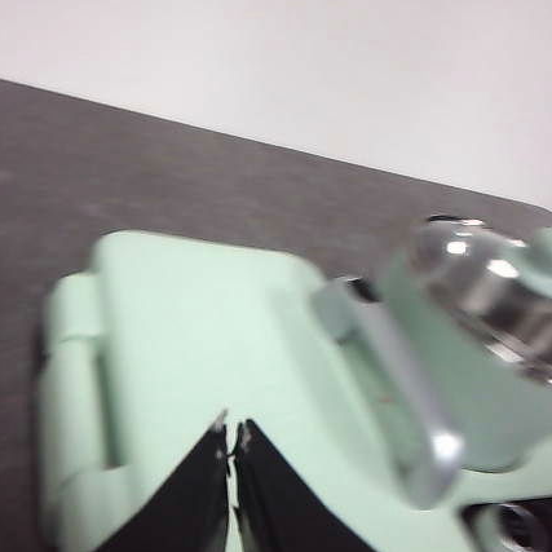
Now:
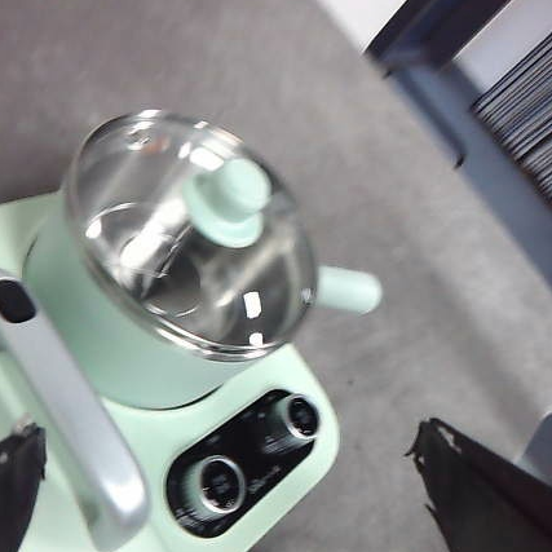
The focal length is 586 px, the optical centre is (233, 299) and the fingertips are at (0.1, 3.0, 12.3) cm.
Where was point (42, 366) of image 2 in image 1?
[384, 336]
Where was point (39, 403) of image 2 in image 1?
[376, 373]
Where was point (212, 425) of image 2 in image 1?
[510, 497]
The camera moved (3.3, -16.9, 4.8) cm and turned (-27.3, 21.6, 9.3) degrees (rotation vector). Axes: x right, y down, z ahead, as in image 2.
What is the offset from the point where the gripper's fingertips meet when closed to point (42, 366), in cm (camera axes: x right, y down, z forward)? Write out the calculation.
In image 1: (384, 336)
Lens distortion: small
Corrected for the turn = (384, 336) rotated by (27.3, -21.6, -9.3) degrees = (139, 34)
Disparity in y = 34 - 366 = -332 px
Pixels from centre = 34 - 299 = -265 px
Depth = (focal length * move down - pixels from centre * move ahead) / disparity = (586 * (-16.9) - (-265) * 4.8) / (-332) = (-9903.4 - (-1272)) / (-332) = -8631.4 / (-332) = 26.0 cm
Right of the camera = (x - centre x) * depth / focal length = (42 - 233) * 26.0 / 586 = -8.5 cm
Down from the camera = (y - centre y) * depth / focal length = (366 - 299) * 26.0 / 586 = 3.0 cm
From the fingertips = (right, down, depth) - fingertips = (-8.5, 3.0, 26.0) - (0.1, 3.0, 12.3) = (-8.6, 0.0, 13.7) cm
If I closed now, would that point be between the fingertips? no
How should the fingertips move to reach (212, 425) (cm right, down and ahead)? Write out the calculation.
In image 1: (510, 497)
Lens distortion: small
Corrected for the turn = (510, 497) rotated by (27.3, -21.6, -9.3) degrees = (267, 179)
Disparity in y = 179 - 425 = -246 px
Pixels from centre = 179 - 299 = -120 px
Depth = (focal length * move down - pixels from centre * move ahead) / disparity = (586 * (-16.9) - (-120) * 4.8) / (-246) = (-9903.4 - (-576)) / (-246) = -9327.4 / (-246) = 37.9 cm
Right of the camera = (x - centre x) * depth / focal length = (212 - 233) * 37.9 / 586 = -1.4 cm
Down from the camera = (y - centre y) * depth / focal length = (425 - 299) * 37.9 / 586 = 8.1 cm
From the fingertips = (right, down, depth) - fingertips = (-1.4, 8.1, 37.9) - (0.1, 3.0, 12.3) = (-1.5, 5.1, 25.6) cm
If I closed now, would that point be between the fingertips? no
